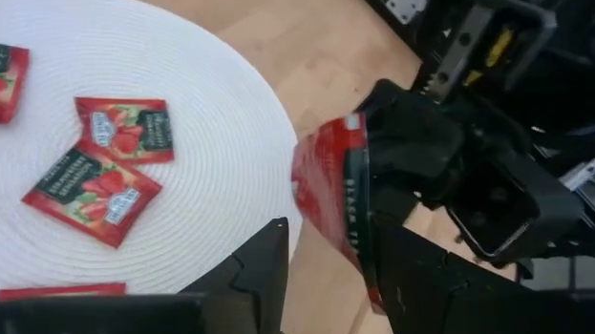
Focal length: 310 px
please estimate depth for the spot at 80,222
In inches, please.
About 9.4 inches.
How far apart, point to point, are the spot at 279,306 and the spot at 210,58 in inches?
About 12.8 inches.
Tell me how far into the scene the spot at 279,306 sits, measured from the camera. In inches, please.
About 3.3 inches.
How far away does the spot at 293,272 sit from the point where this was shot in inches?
About 12.3 inches.
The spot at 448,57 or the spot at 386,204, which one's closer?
The spot at 448,57.
